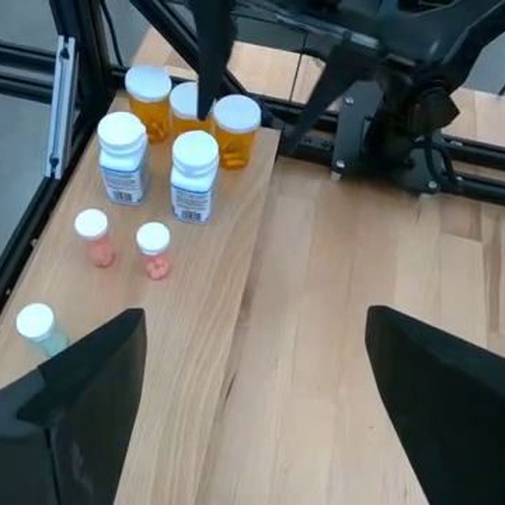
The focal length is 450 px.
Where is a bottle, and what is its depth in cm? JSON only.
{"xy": [195, 147], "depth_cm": 38.0}
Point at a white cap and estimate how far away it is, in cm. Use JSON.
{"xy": [236, 111], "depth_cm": 43.5}
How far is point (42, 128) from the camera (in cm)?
161.7
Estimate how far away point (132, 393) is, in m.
0.090
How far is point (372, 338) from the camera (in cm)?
10.3
